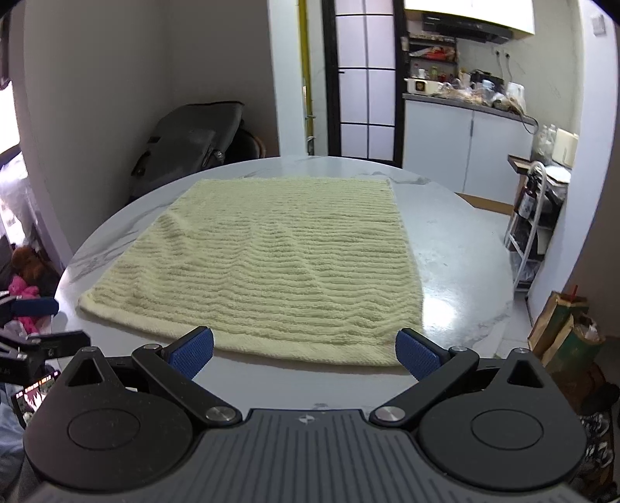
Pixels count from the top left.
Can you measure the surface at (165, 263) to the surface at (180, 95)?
~996 mm

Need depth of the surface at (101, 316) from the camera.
212 mm.

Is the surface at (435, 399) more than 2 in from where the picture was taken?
Yes

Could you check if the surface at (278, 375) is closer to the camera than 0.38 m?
Yes

